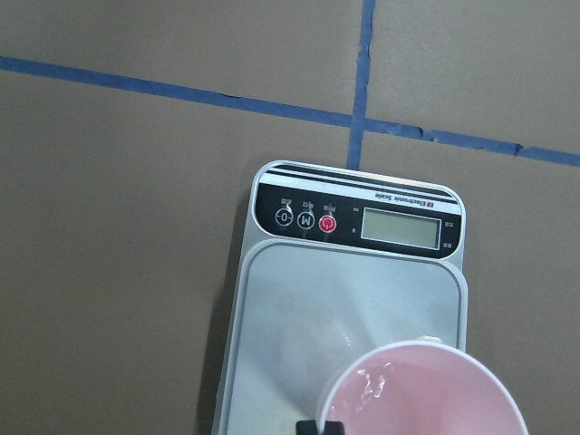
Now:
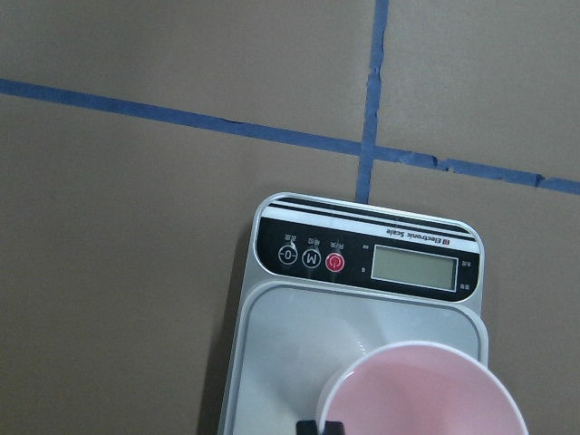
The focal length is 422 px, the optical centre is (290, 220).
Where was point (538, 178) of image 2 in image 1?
[517, 147]
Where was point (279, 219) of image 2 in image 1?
[276, 185]
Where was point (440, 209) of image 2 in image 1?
[426, 177]
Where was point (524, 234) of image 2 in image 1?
[504, 199]
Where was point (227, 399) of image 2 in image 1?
[231, 345]
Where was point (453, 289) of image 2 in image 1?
[437, 247]
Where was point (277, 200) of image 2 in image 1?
[274, 167]
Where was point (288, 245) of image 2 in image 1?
[284, 208]
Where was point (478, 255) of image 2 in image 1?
[459, 216]
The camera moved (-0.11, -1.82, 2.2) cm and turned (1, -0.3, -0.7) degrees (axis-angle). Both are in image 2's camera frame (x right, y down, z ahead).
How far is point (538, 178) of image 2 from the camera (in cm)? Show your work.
Match in image 1: (517, 147)
Lens distortion: small
Without the rotation = (517, 147) rotated by (-1, 0.3, 0.7) degrees = (520, 157)
Shift in y = 157 - 178 = -21 px
Pixels from centre = 157 - 220 = -63 px
Depth = (focal length · move down - pixels from centre · move ahead) / shift = (422 · (-1.82) - (-63) · 2.2) / (-21) = (-768.04 - (-138.6)) / (-21) = -629.44 / (-21) = 30.0 cm
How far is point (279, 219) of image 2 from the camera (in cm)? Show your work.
Match in image 1: (276, 185)
Lens distortion: small
Without the rotation = (276, 185) rotated by (-1, 0.3, 0.7) degrees = (279, 192)
Shift in y = 192 - 219 = -27 px
Pixels from centre = 192 - 220 = -28 px
Depth = (focal length · move down - pixels from centre · move ahead) / shift = (422 · (-1.82) - (-28) · 2.2) / (-27) = (-768.04 - (-61.6)) / (-27) = -706.44 / (-27) = 26.2 cm
